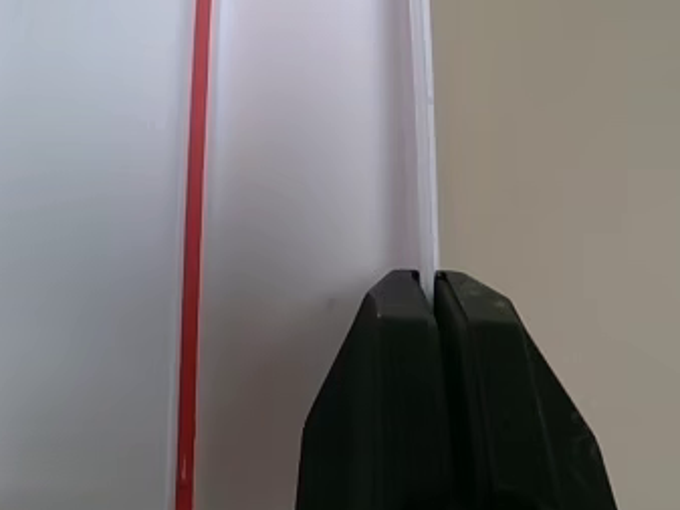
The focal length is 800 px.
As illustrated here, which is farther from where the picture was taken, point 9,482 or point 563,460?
point 9,482

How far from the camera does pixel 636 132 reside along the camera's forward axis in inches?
5.74

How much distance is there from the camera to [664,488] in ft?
0.42

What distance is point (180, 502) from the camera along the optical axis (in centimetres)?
12.3

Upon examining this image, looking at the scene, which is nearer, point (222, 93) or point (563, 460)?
point (563, 460)

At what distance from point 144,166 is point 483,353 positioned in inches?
2.84

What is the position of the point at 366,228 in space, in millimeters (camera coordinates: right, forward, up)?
(4, 133, 4)

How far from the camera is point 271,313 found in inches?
5.15

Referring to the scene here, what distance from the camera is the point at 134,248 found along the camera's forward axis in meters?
0.13

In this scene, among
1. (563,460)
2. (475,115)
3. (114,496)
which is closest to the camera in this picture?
(563,460)

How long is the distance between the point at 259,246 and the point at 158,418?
3.2 cm

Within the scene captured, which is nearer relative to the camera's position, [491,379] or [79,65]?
[491,379]

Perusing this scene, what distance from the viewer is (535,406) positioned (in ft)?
0.28

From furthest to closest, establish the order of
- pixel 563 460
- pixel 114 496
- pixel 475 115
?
pixel 475 115, pixel 114 496, pixel 563 460

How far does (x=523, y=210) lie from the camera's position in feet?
0.47

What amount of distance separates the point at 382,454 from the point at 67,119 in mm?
90

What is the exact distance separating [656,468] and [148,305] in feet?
0.29

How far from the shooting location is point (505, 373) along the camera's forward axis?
0.09m

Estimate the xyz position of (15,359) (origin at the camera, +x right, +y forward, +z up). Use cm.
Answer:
(-5.1, 12.8, -1.7)

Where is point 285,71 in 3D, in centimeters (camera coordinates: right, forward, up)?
(-1.0, 14.2, 3.2)

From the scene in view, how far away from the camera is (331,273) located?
0.13 metres

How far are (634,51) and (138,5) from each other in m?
0.09

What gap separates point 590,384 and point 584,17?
71 mm
